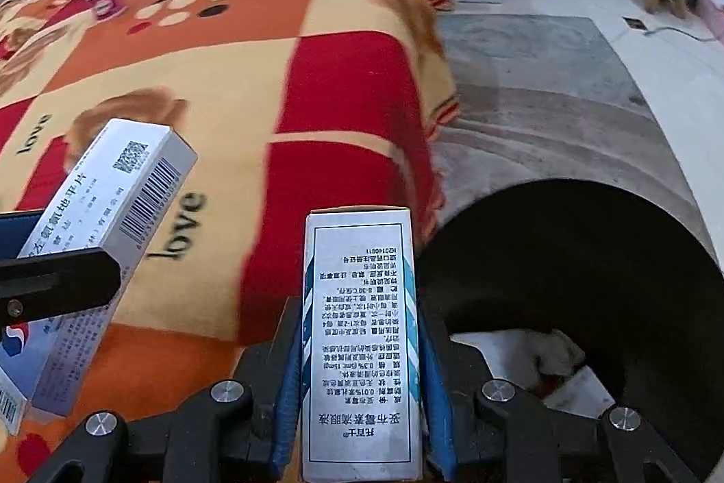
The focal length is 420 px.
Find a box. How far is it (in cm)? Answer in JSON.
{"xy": [358, 390], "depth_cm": 8.7}
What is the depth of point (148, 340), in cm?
18.3
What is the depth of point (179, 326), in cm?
18.6
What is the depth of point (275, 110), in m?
0.276
